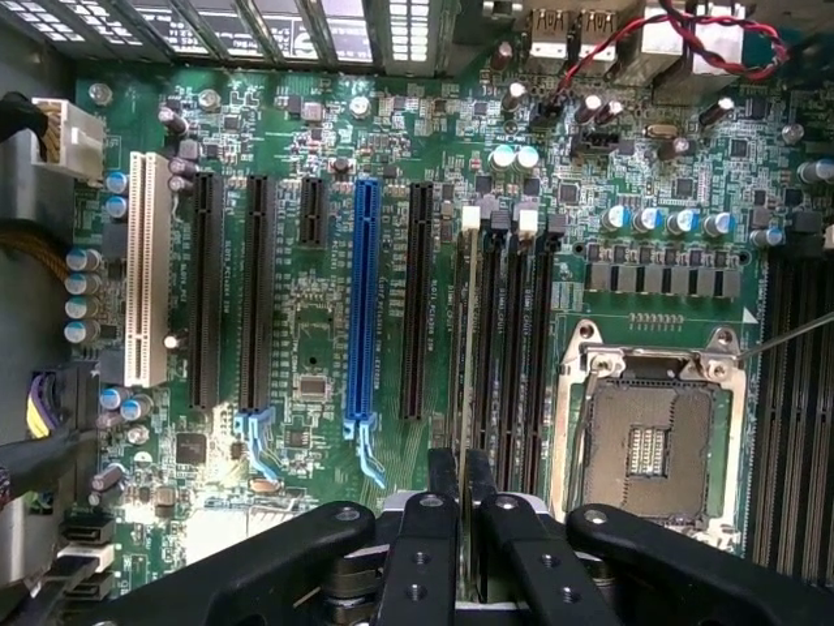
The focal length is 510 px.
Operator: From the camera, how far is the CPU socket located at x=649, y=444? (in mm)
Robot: about 202mm
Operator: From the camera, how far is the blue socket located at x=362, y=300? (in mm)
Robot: about 190mm
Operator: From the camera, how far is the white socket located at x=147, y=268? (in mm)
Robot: about 182mm
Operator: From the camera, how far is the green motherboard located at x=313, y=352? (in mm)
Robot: about 200mm
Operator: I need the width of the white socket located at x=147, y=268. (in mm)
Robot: about 15mm
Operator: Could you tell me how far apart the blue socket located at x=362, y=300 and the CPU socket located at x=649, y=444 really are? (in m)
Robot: about 0.126m
